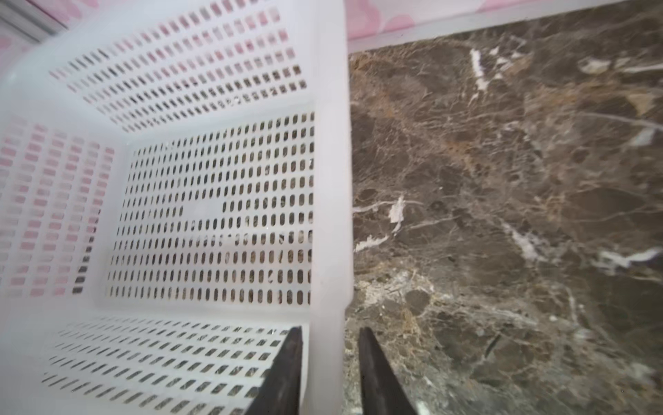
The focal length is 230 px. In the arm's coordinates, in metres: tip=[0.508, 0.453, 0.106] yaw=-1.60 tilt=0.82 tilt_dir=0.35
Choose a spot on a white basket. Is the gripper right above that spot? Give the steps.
White basket: pixel (171, 114)
Where the gripper would land: (327, 341)
Error right in the picture ~ -0.178 m
Error up in the picture ~ 0.170 m
Picture right, in the arm's axes = (cos(yaw), sin(yaw)) = (cos(-1.60), sin(-1.60)) = (-0.029, -1.000)
Picture up, in the arm's axes = (-sin(yaw), cos(yaw)) = (1.000, -0.029)
Move = error right * picture right + error up * picture up = -0.178 * (-0.029, -1.000) + 0.170 * (1.000, -0.029) = (0.175, 0.173) m
Goal = tip + move = (0.508, 0.453) + (0.175, 0.173) = (0.683, 0.626) m
Distance to move = sqrt(0.175**2 + 0.173**2) = 0.246 m
Lined up (within 0.02 m)? 0.246 >= 0.02, so no
